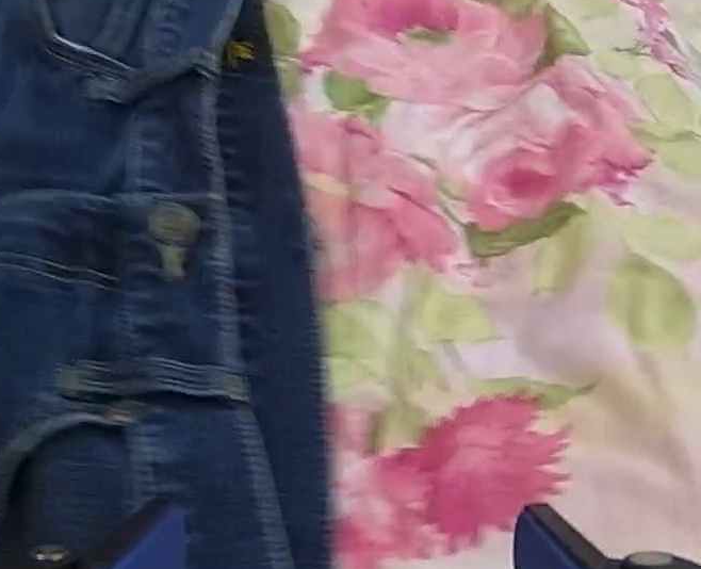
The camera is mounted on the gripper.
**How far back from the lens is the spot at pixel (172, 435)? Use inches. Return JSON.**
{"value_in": 9.0}

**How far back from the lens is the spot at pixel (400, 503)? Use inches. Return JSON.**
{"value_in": 9.3}

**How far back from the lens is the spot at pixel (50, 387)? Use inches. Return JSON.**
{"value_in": 9.0}

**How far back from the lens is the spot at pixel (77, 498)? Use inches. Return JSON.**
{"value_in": 8.2}

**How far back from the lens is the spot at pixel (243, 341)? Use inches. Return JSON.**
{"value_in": 10.1}

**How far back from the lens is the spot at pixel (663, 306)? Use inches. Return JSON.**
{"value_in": 10.9}

